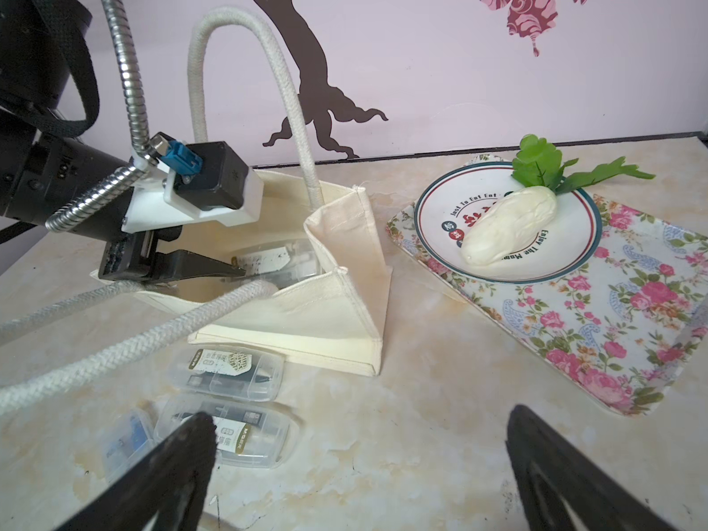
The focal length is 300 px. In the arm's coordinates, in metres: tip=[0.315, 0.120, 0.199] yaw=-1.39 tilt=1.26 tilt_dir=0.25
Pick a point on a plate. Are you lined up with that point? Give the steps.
Plate: at (465, 192)
Going straight down, the gripper lands at: (413, 517)
Offset right in the picture ≈ 0.113 m
Offset up in the picture ≈ 0.324 m
Picture right, in the arm's axes = (cos(yaw), sin(yaw)) = (cos(-1.39), sin(-1.39)) = (0.180, -0.984)
Picture up, in the arm's axes = (-sin(yaw), cos(yaw)) = (0.984, 0.180)
Move = offset right · picture right + offset up · picture up = 0.113 · (0.180, -0.984) + 0.324 · (0.984, 0.180) = (0.339, -0.053) m
Target = tip + move = (0.315, 0.120) + (0.339, -0.053) = (0.654, 0.067) m
Distance to move = √(0.339² + (-0.053)²) = 0.343 m
Lined up (within 0.02 m)? 0.343 ≥ 0.02, so no
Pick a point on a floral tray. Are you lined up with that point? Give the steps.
Floral tray: at (616, 321)
Going straight down, the gripper lands at: (413, 517)
Offset right in the picture ≈ 0.206 m
Offset up in the picture ≈ 0.129 m
Picture right, in the arm's axes = (cos(yaw), sin(yaw)) = (cos(-1.39), sin(-1.39)) = (0.180, -0.984)
Picture up, in the arm's axes = (-sin(yaw), cos(yaw)) = (0.984, 0.180)
Move = offset right · picture right + offset up · picture up = 0.206 · (0.180, -0.984) + 0.129 · (0.984, 0.180) = (0.164, -0.179) m
Target = tip + move = (0.315, 0.120) + (0.164, -0.179) = (0.479, -0.059) m
Distance to move = √(0.164² + (-0.179)²) = 0.243 m
Lined up (within 0.02 m)? 0.243 ≥ 0.02, so no
